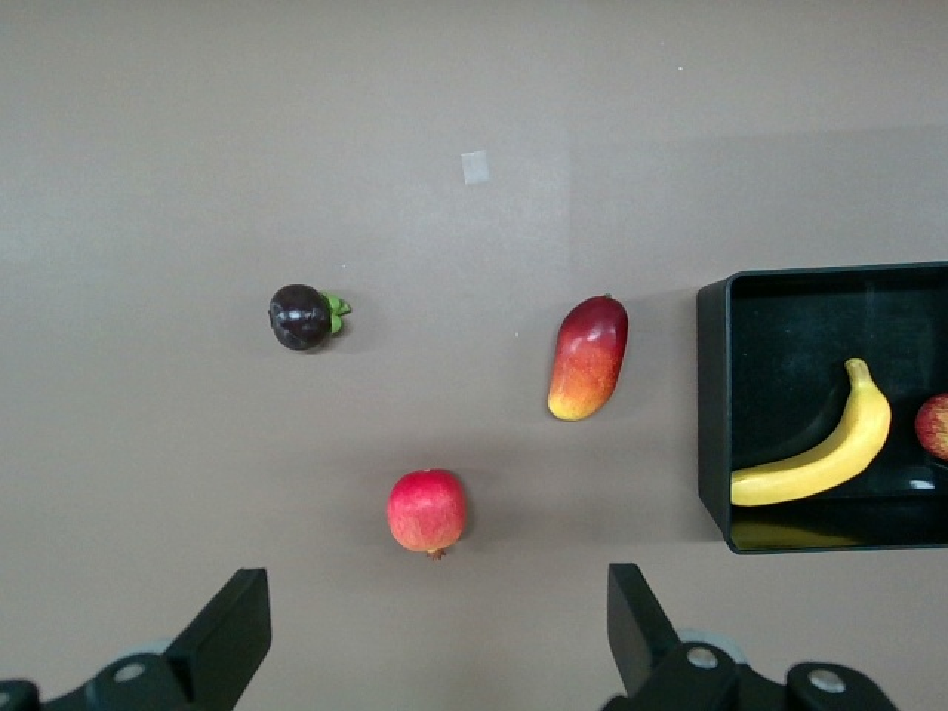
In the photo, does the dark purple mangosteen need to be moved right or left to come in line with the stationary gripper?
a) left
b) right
b) right
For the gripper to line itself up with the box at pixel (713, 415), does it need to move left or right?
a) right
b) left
a) right
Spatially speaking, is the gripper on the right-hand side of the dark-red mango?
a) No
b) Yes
a) No
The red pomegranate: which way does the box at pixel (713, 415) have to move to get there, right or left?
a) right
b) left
b) left
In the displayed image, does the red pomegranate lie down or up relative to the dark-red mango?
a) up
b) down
b) down
